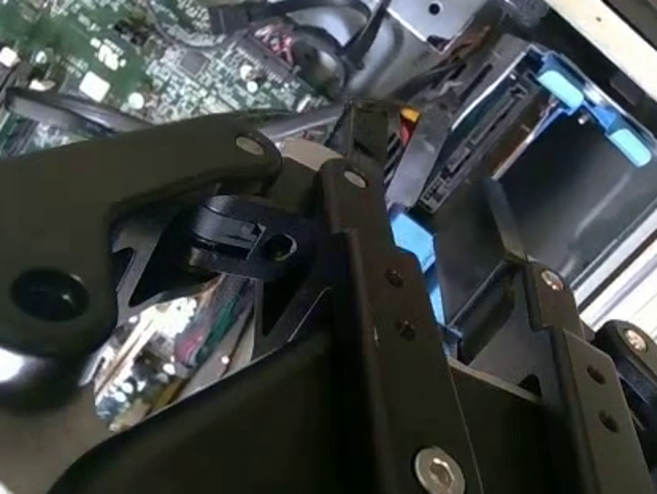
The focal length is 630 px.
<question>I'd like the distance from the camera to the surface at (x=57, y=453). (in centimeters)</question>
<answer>6.5 centimeters</answer>
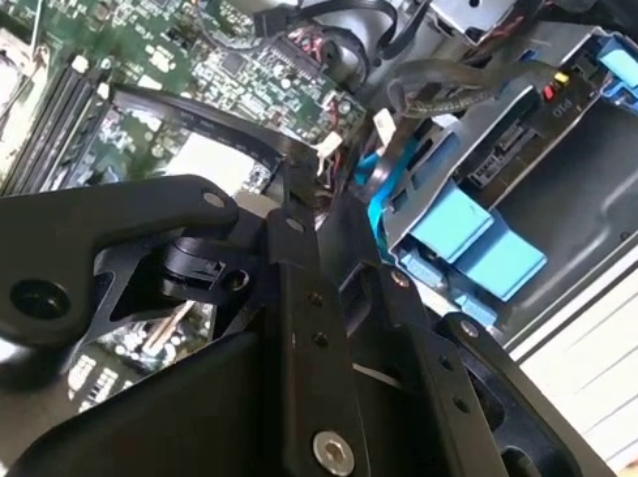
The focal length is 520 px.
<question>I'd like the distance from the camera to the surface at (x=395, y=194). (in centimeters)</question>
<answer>24.6 centimeters</answer>
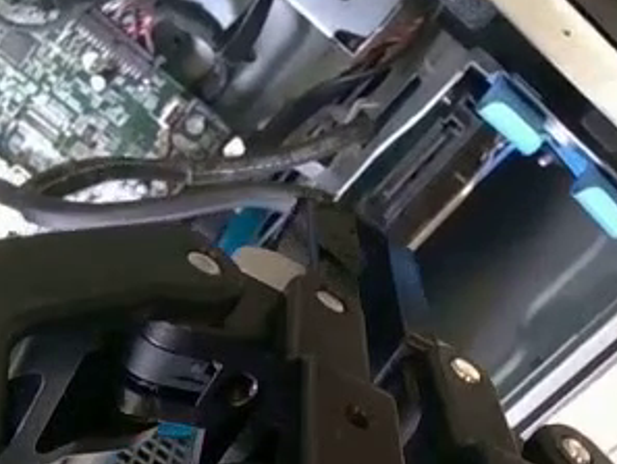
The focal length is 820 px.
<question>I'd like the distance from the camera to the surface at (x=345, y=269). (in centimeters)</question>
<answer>13.2 centimeters</answer>
